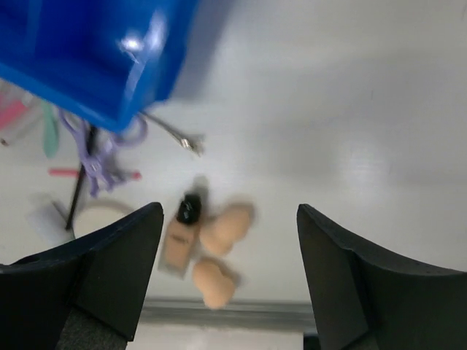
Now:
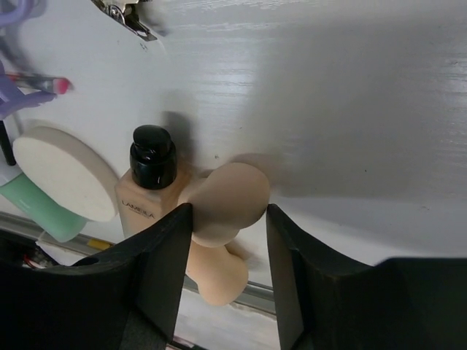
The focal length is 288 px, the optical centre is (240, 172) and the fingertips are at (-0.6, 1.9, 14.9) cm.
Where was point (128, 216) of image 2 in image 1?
[169, 245]
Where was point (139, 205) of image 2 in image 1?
[180, 236]
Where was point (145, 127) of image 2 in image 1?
[187, 193]
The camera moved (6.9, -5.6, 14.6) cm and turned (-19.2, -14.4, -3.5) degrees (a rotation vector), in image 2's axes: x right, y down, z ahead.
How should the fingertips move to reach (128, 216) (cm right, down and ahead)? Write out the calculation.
Same point in image 1: (169, 245)
Lens distortion: small
Without the rotation = (169, 245) rotated by (19.2, 14.4, 3.5) degrees = (243, 144)
Parallax in x = 243 - 128 = 115 px
Pixels from centre = 243 - 240 = 3 px
Depth = (focal length × move right - pixels from centre × move ahead) / parallax = (288 × 6.9 - 3 × 14.6) / 115 = (1987.2 - 43.8) / 115 = 1943.4 / 115 = 16.9 cm
Right of the camera = (x - centre x) × depth / focal length = (128 - 240) × 16.9 / 288 = -6.6 cm
Down from the camera = (y - centre y) × depth / focal length = (216 - 172) × 16.9 / 288 = 2.6 cm
Offset = (right, down, depth) - fingertips = (-6.6, 2.6, 16.9) - (-0.6, 1.9, 14.9) = (-6.0, 0.7, 2.0) cm
Between the fingers? no
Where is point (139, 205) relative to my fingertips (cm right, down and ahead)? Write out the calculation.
Same point in image 1: (180, 236)
Lens distortion: small
Without the rotation = (180, 236) rotated by (19.2, 14.4, 3.5) degrees = (253, 136)
Parallax in x = 253 - 139 = 114 px
Pixels from centre = 253 - 240 = 13 px
Depth = (focal length × move right - pixels from centre × move ahead) / parallax = (288 × 6.9 - 13 × 14.6) / 114 = (1987.2 - 189.8) / 114 = 1797.4 / 114 = 15.8 cm
Right of the camera = (x - centre x) × depth / focal length = (139 - 240) × 15.8 / 288 = -5.5 cm
Down from the camera = (y - centre y) × depth / focal length = (205 - 172) × 15.8 / 288 = 1.8 cm
Offset = (right, down, depth) - fingertips = (-5.5, 1.8, 15.8) - (-0.6, 1.9, 14.9) = (-4.9, -0.1, 0.9) cm
Between the fingers? maybe
